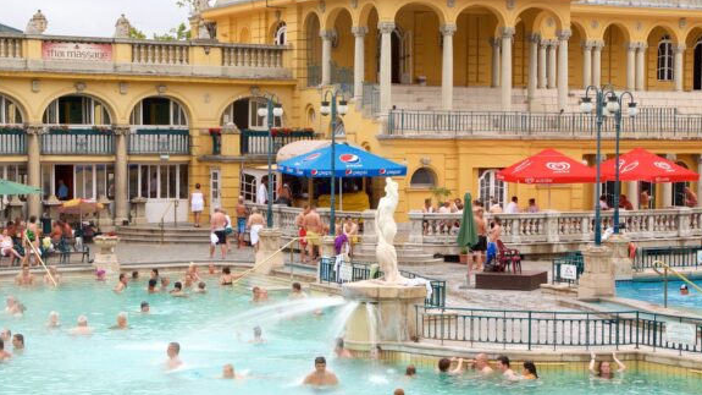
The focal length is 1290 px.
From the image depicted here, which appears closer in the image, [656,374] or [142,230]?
[656,374]

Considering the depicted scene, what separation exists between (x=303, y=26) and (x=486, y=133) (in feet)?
28.9

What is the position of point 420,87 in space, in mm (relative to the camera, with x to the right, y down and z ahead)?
(2394, -3784, 44460)

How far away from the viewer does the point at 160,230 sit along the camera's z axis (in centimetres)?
4044

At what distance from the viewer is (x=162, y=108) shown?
43241 millimetres

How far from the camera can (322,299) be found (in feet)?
95.8

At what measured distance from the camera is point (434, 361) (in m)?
22.4

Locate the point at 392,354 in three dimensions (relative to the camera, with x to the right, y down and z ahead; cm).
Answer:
(74, 277, 2294)

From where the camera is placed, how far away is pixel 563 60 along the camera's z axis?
4485 cm

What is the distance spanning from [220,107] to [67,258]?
10221 mm

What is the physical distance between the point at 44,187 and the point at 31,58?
4.19 meters

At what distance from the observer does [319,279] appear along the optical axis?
1227 inches

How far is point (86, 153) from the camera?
41547 millimetres

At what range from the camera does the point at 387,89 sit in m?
40.9

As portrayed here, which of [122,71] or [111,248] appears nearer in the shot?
[111,248]

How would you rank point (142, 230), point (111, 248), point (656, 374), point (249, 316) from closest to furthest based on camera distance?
point (656, 374) < point (249, 316) < point (111, 248) < point (142, 230)

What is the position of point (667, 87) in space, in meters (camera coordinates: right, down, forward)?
(12.76, -4.44, 52.53)

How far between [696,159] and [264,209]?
16.3 meters

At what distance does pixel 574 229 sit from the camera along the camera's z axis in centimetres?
3636

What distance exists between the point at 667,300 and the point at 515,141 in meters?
12.7

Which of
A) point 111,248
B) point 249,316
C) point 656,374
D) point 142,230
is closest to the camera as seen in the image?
point 656,374

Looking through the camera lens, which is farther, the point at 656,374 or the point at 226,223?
the point at 226,223

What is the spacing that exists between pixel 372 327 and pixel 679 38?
31.5 metres
